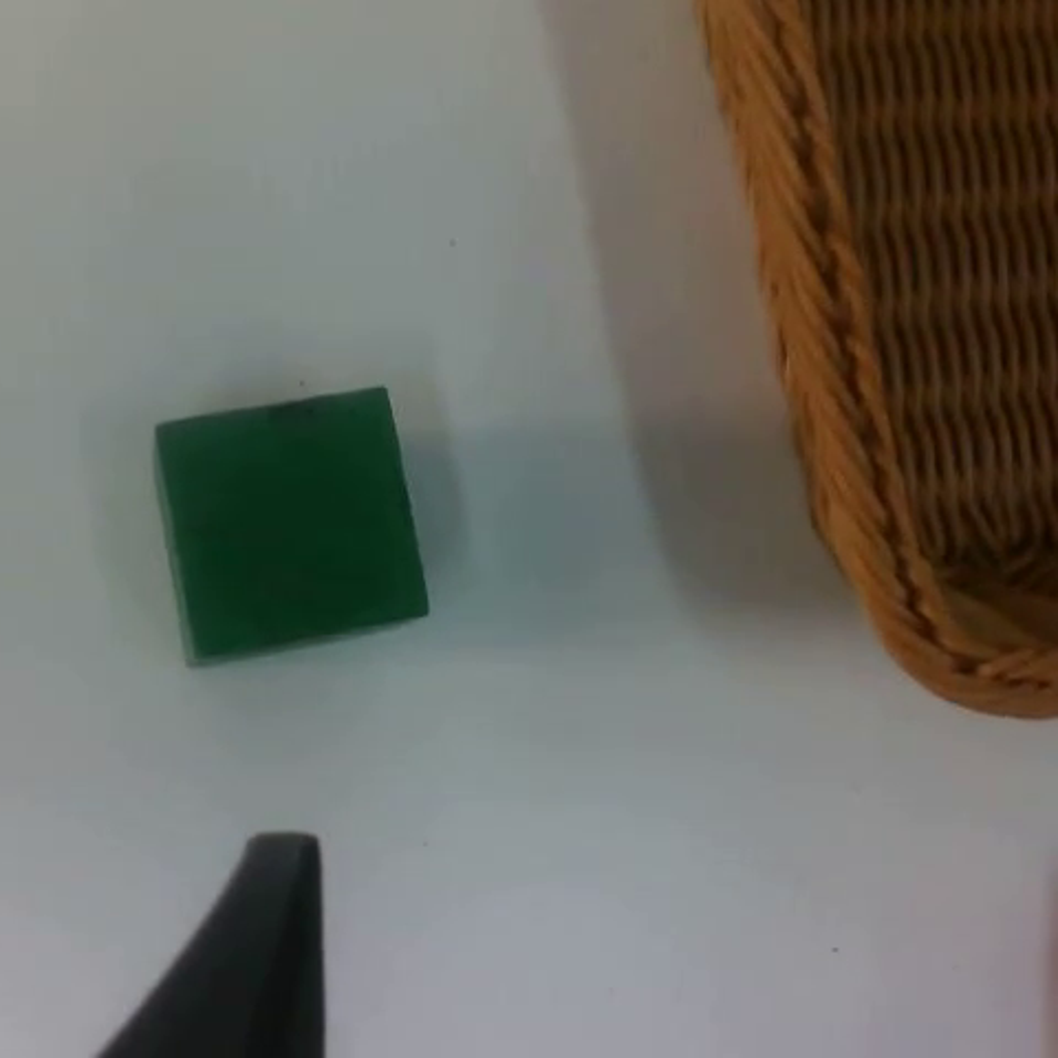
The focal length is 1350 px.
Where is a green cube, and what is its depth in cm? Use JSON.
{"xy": [287, 505], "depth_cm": 27.0}
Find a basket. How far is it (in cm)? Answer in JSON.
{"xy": [893, 122], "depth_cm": 34.6}
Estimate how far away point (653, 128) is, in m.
0.348
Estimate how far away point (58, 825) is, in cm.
30.3
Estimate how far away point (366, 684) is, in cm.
31.8
